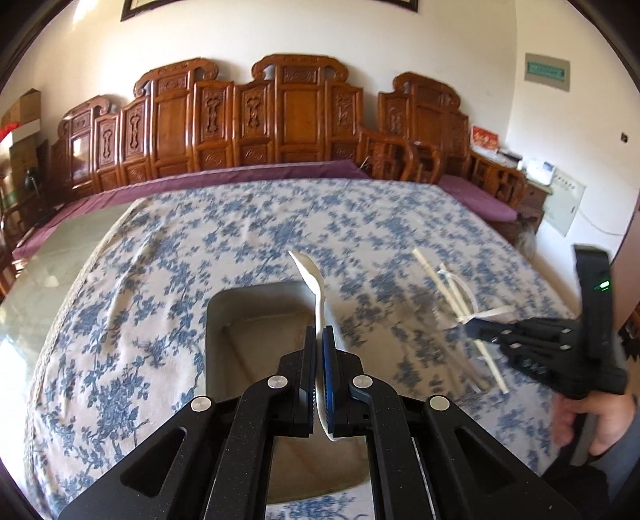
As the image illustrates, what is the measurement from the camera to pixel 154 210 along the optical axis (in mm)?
505

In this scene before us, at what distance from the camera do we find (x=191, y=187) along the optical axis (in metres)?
0.937

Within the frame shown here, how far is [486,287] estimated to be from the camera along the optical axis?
0.365 m

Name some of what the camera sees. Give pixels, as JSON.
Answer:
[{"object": "white spoon", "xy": [316, 288]}]

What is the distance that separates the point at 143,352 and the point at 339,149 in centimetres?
130.8

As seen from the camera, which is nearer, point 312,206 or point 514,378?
point 514,378

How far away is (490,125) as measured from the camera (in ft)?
4.233

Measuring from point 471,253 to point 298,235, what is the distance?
0.359 meters

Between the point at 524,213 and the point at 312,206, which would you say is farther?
the point at 524,213

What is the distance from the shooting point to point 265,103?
104.6cm

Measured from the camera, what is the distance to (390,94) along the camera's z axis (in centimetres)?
112.2

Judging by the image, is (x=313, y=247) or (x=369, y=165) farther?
(x=369, y=165)

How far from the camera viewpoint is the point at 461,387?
22.5 cm

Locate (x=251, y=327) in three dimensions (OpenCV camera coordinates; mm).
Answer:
(-79, 65, 276)

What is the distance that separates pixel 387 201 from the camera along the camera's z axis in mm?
603

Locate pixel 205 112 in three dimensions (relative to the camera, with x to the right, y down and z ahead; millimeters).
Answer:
(-604, -841, 993)

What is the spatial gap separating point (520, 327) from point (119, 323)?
1.582 ft

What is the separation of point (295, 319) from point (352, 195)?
1.403 feet
